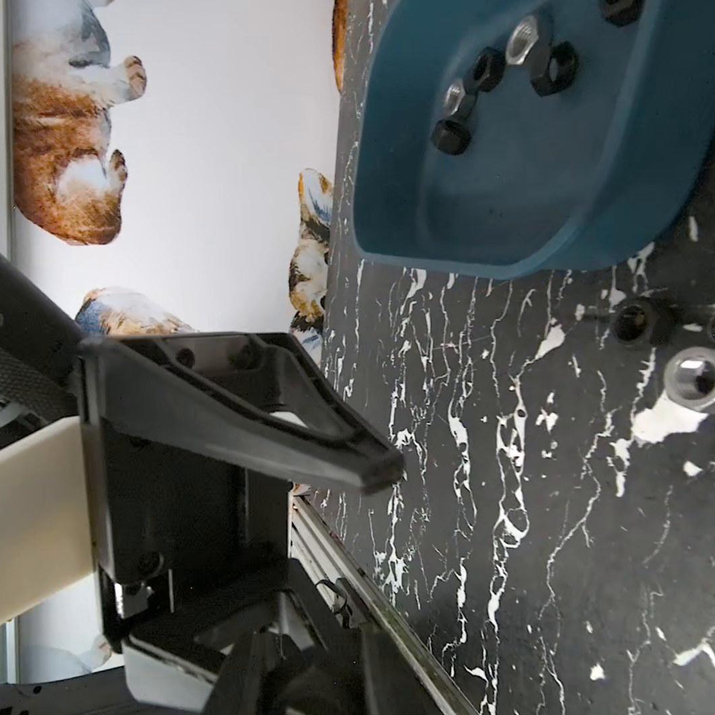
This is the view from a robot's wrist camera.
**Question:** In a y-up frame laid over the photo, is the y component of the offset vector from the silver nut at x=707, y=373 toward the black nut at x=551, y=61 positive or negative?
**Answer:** positive

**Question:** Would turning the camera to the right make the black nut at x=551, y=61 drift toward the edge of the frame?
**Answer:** no

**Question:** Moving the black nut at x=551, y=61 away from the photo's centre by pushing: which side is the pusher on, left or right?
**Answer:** left

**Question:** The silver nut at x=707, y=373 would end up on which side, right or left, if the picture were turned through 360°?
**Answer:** right

